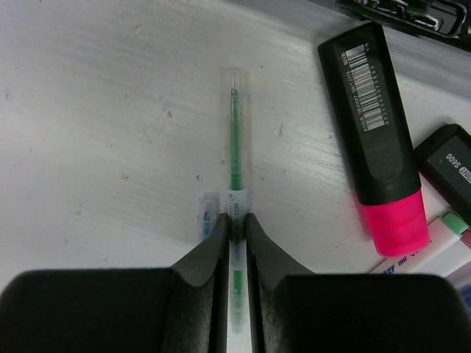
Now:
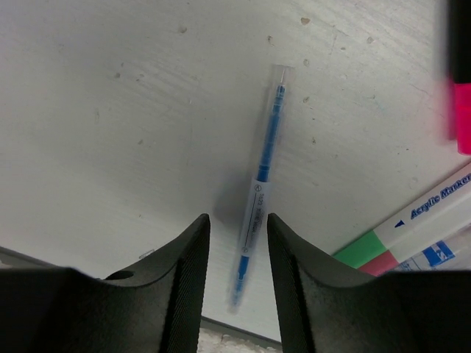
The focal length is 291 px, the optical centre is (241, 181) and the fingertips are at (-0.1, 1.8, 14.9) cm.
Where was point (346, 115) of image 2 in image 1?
[276, 226]
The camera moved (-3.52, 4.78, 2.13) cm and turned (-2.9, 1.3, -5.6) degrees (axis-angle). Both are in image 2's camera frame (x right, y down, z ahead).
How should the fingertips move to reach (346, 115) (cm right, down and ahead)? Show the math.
In image 1: (276, 226)
Lens distortion: small
Without the rotation = (276, 226) rotated by (2.9, -1.3, 5.6) degrees = (265, 214)
Parallax in y = 214 - 115 = 99 px
Pixels from centre = 214 - 181 = 33 px
Depth = (focal length * move down - pixels from centre * move ahead) / parallax = (291 * 4.78 - 33 * 2.13) / 99 = (1390.98 - 70.29) / 99 = 1320.69 / 99 = 13.3 cm
Right of the camera = (x - centre x) * depth / focal length = (346 - 241) * 13.3 / 291 = 4.8 cm
Down from the camera = (y - centre y) * depth / focal length = (115 - 181) * 13.3 / 291 = -3.0 cm
From the fingertips = (right, down, depth) - fingertips = (4.8, -3.0, 13.3) - (-0.1, 1.8, 14.9) = (4.9, -4.8, -1.6) cm
Is that point where the fingertips would close? no
